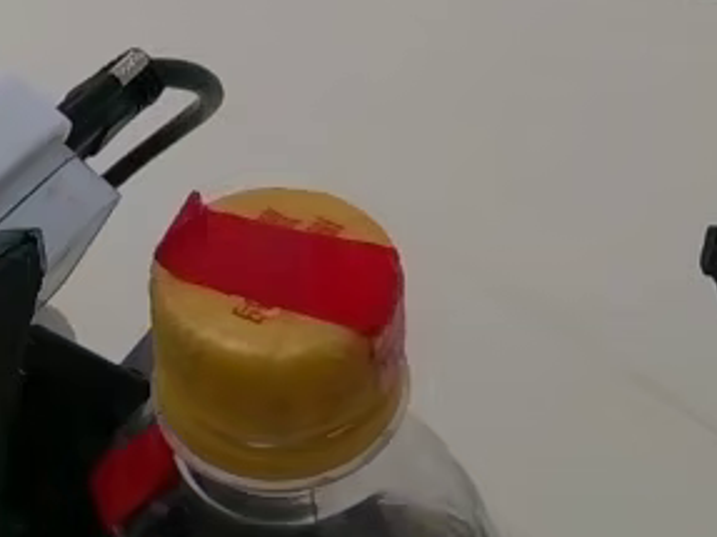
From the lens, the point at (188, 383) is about 107 millimeters away.
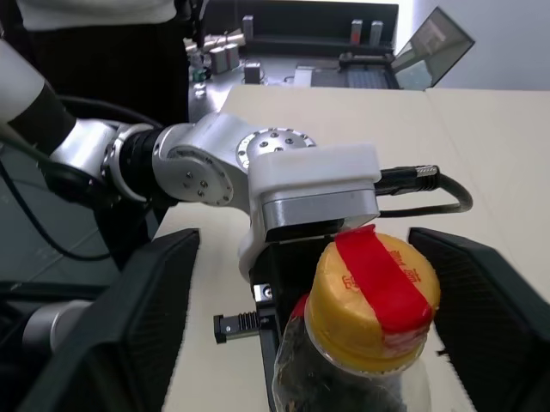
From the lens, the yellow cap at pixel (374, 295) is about 72 millimeters away.
